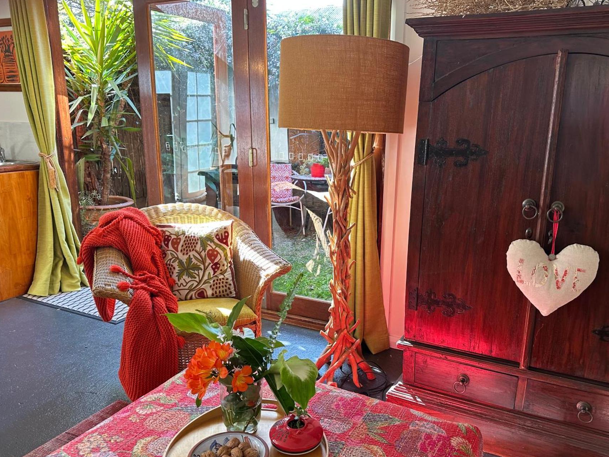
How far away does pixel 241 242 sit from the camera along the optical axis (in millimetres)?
2596

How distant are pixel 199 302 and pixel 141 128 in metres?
2.42

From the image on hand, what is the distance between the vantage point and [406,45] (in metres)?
2.24

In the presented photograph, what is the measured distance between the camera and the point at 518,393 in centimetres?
191

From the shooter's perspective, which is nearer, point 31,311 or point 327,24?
point 327,24

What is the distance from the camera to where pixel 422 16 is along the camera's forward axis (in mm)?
2248

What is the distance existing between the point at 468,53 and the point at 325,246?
4.99ft

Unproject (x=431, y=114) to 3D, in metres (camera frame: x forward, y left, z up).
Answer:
(1.88, -0.48, 0.43)

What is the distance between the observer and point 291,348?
2.83m

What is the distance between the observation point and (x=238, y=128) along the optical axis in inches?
123

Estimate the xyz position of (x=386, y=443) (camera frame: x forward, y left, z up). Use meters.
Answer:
(1.32, -0.22, -0.58)

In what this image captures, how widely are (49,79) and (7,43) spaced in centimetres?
51

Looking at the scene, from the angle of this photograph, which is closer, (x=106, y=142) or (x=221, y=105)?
(x=221, y=105)

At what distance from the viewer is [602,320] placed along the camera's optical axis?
1728 millimetres

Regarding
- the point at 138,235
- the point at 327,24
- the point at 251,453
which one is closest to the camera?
the point at 251,453

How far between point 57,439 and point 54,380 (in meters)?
0.59

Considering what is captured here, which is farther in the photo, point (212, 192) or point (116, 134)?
point (116, 134)

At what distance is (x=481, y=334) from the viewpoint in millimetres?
1942

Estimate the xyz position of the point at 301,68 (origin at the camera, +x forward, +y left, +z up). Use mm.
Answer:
(1893, 9, 598)

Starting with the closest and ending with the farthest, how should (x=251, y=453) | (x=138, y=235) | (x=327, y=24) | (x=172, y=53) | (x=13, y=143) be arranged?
(x=251, y=453) → (x=138, y=235) → (x=327, y=24) → (x=172, y=53) → (x=13, y=143)

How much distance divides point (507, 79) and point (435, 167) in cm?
39

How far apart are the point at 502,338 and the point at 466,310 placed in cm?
17

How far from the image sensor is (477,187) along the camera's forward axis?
1845 millimetres
